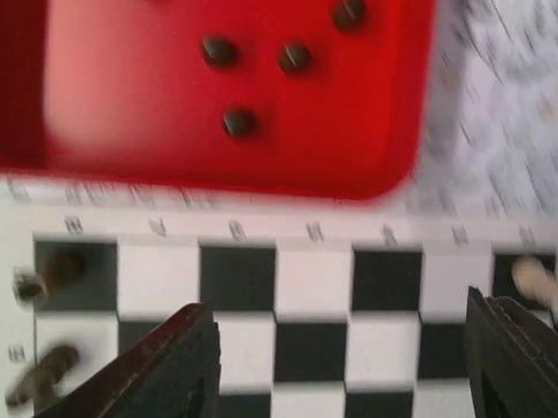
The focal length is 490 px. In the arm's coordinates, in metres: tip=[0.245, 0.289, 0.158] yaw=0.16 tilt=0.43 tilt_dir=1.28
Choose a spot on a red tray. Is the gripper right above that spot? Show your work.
Red tray: at (55, 80)
Spot straight below the gripper: (298, 206)
Offset right in the picture ≈ -0.108 m
Offset up in the picture ≈ 0.061 m
Picture right, in the arm's axes = (cos(yaw), sin(yaw)) = (cos(0.16), sin(0.16)) = (0.987, 0.159)
Picture up, in the arm's axes = (-sin(yaw), cos(yaw)) = (-0.159, 0.987)
Move = offset right × picture right + offset up × picture up = -0.108 × (0.987, 0.159) + 0.061 × (-0.159, 0.987) = (-0.116, 0.043) m
Goal = tip + move = (0.245, 0.289) + (-0.116, 0.043) = (0.129, 0.332) m
Length of the move = √((-0.116)² + 0.043²) = 0.124 m
Lined up (within 0.02 m)? 0.124 ≥ 0.02, so no
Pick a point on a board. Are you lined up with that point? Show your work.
Board: at (332, 287)
Spot straight below the gripper: (298, 206)
Offset right in the picture ≈ 0.016 m
Offset up in the picture ≈ -0.042 m
Picture right, in the arm's axes = (cos(yaw), sin(yaw)) = (cos(0.16), sin(0.16)) = (0.987, 0.159)
Picture up, in the arm's axes = (-sin(yaw), cos(yaw)) = (-0.159, 0.987)
Move = offset right × picture right + offset up × picture up = 0.016 × (0.987, 0.159) + (-0.042) × (-0.159, 0.987) = (0.022, -0.039) m
Goal = tip + move = (0.245, 0.289) + (0.022, -0.039) = (0.267, 0.250) m
Length of the move = √(0.022² + (-0.039)²) = 0.045 m
Lined up (within 0.02 m)? 0.045 ≥ 0.02, so no
